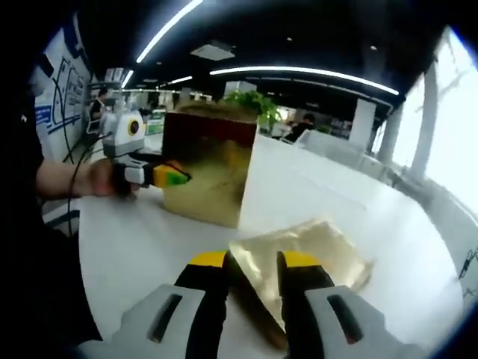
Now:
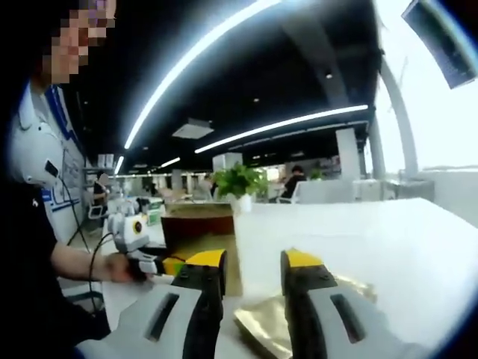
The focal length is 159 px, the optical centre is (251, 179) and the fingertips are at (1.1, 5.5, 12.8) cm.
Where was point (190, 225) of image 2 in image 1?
[201, 125]
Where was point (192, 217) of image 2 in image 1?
[206, 116]
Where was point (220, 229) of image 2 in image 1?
[237, 138]
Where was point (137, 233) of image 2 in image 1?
[132, 135]
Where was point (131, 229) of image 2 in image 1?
[126, 128]
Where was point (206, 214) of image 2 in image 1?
[223, 116]
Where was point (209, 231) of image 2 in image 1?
[222, 138]
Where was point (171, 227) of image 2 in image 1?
[175, 126]
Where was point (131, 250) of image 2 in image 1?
[119, 154]
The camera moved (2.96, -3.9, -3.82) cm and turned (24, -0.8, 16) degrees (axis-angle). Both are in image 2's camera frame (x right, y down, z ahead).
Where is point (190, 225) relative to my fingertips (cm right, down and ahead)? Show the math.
Match in image 1: (201, 125)
Lens distortion: too large to triangulate
Depth ~ 22.2 cm
Right of the camera ~ -9.2 cm
Down from the camera ~ 6.9 cm
Offset = (right, down, depth) - fingertips = (-9.2, 6.9, 22.2) - (1.1, 5.5, 12.8) = (-10.3, 1.4, 9.4) cm
Between the fingers? no
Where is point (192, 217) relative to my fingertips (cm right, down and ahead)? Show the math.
Match in image 1: (206, 116)
Lens distortion: too large to triangulate
Depth ~ 22.3 cm
Right of the camera ~ -8.8 cm
Down from the camera ~ 5.6 cm
Offset = (right, down, depth) - fingertips = (-8.8, 5.6, 22.3) - (1.1, 5.5, 12.8) = (-9.9, 0.1, 9.5) cm
Between the fingers? no
